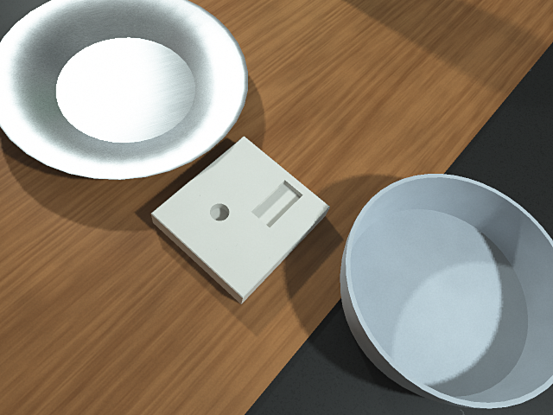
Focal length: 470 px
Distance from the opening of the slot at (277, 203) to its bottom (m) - 0.004 metres
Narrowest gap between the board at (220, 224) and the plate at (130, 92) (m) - 0.007 metres
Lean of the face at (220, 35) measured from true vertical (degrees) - 68 deg
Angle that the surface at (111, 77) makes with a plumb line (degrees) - 90 deg
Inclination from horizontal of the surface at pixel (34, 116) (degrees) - 22 deg
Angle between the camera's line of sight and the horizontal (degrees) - 62 deg
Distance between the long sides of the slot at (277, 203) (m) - 0.014 metres
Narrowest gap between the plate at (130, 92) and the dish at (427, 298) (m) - 0.090 metres
